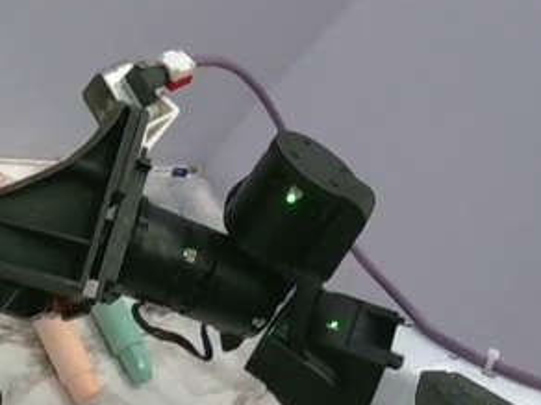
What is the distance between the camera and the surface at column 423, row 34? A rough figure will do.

Roughly 36 inches

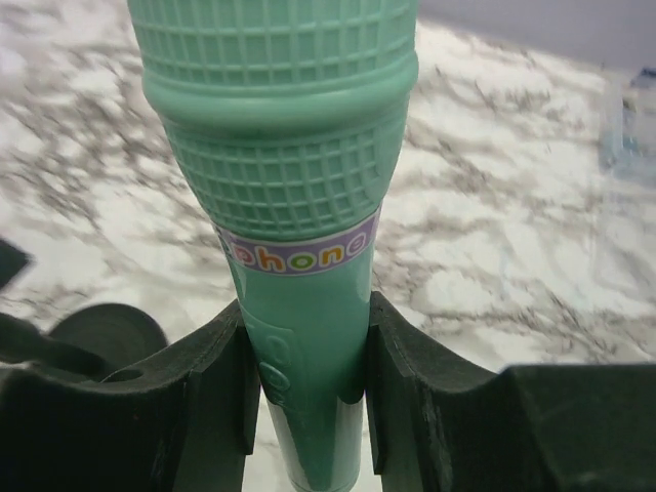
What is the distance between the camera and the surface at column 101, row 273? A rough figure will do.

Roughly 15 inches

